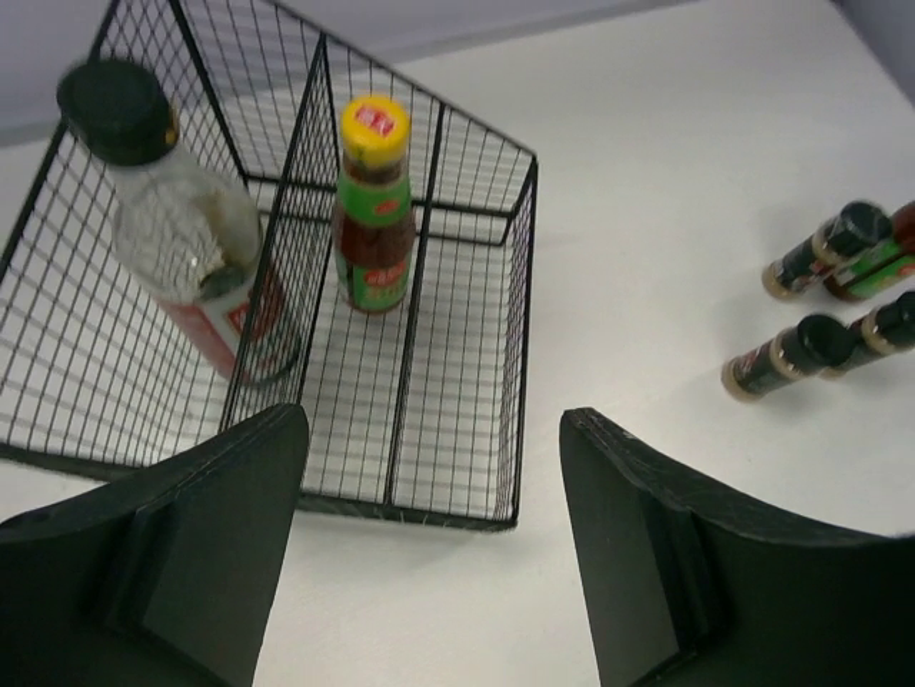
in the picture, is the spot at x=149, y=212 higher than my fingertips Yes.
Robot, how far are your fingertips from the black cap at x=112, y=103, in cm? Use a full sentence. The distance separating the black cap at x=112, y=103 from the fingertips is 14.2 cm.
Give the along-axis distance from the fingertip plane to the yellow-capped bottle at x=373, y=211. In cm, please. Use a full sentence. Projected onto the approach axis, the distance from the fingertips to the yellow-capped bottle at x=373, y=211 comes to 16.7 cm.
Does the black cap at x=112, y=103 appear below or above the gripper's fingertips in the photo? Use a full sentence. In the photo, the black cap at x=112, y=103 is above the gripper's fingertips.
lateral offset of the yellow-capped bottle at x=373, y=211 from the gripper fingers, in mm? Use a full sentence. The left-right offset of the yellow-capped bottle at x=373, y=211 with respect to the end effector is 37 mm to the left.
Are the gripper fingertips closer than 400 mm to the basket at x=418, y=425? yes
